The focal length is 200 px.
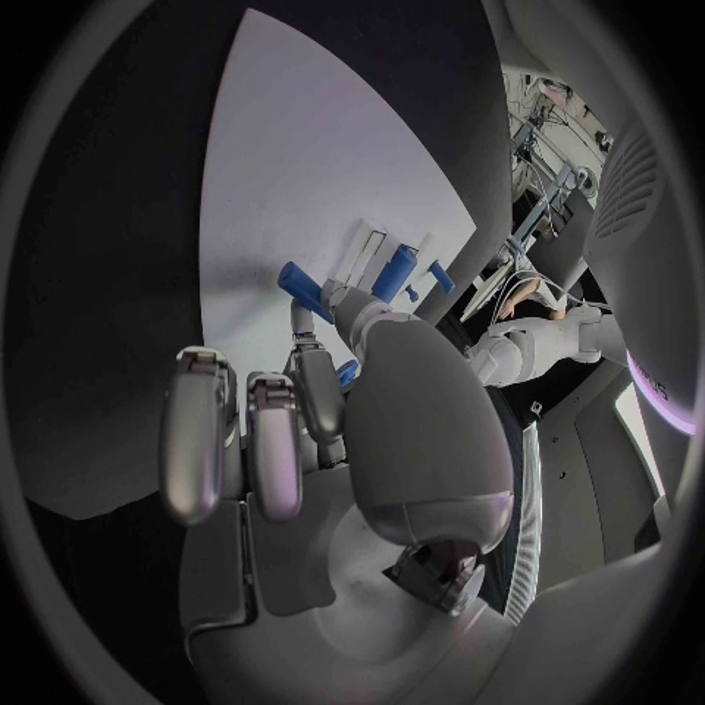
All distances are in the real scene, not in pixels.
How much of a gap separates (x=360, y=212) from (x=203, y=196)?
104 millimetres

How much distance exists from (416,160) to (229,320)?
0.17 metres

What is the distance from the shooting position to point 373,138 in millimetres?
93

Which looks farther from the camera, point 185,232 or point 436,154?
point 436,154

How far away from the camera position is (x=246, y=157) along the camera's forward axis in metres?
0.07

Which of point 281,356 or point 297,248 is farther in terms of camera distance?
point 281,356

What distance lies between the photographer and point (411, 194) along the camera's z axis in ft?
0.48

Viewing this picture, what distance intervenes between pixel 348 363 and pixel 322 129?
0.991ft

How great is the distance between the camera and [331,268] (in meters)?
0.16

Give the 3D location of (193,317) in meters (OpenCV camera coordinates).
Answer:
(-0.105, -0.018, 0.110)

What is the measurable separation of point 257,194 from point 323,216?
0.155ft

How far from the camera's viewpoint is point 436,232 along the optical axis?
0.705ft

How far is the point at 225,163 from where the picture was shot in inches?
2.47

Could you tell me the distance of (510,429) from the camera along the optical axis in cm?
197.1

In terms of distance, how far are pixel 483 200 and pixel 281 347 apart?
0.34 meters

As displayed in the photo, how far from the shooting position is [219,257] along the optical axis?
0.09 m

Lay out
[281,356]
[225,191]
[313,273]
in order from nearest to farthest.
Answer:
[225,191], [313,273], [281,356]

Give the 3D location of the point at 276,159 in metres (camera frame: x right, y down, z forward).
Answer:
(-0.034, -0.075, 0.076)

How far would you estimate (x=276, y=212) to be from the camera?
0.10 meters

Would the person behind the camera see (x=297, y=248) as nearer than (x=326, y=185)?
No

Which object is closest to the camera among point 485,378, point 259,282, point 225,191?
point 225,191

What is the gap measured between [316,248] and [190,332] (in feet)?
0.34

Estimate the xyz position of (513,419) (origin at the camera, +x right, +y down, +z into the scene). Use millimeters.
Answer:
(2338, 766, 2155)
